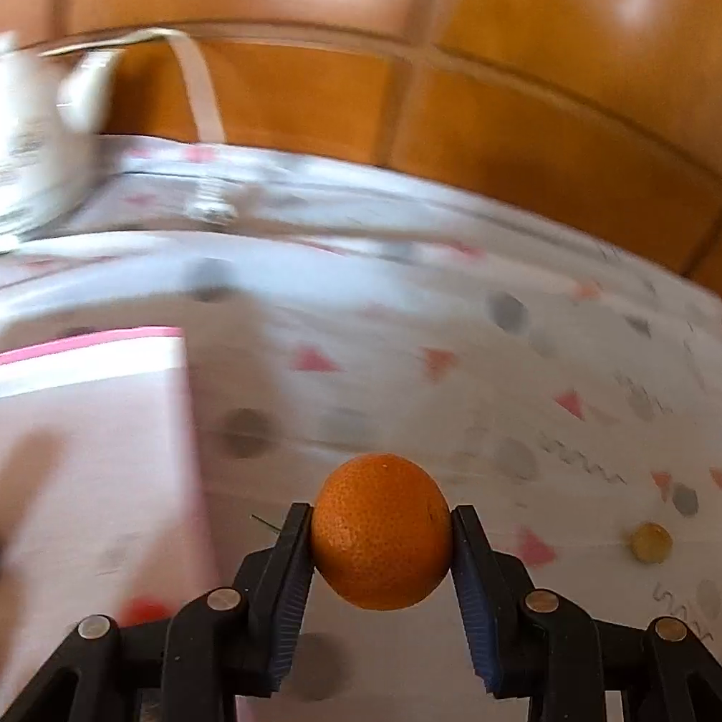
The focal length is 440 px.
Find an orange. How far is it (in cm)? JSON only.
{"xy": [382, 526], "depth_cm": 9.6}
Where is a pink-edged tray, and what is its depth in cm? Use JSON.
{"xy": [67, 443], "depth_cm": 18.6}
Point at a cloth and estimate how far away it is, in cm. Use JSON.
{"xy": [572, 390], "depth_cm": 30.0}
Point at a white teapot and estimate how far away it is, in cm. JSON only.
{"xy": [44, 135], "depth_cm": 22.4}
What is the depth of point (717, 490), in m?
0.28
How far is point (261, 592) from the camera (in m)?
0.07
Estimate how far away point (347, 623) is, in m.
0.17
